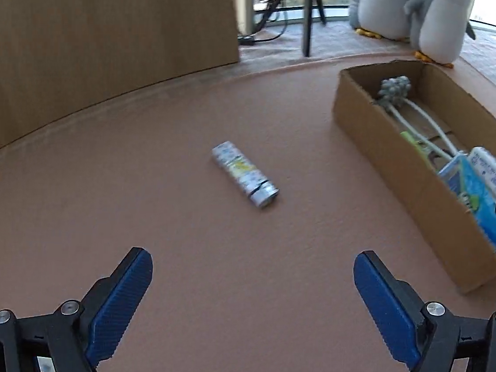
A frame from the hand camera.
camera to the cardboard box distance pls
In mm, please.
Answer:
241
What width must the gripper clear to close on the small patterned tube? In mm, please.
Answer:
26
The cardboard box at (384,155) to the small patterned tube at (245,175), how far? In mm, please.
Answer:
136
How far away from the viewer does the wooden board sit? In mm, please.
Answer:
256
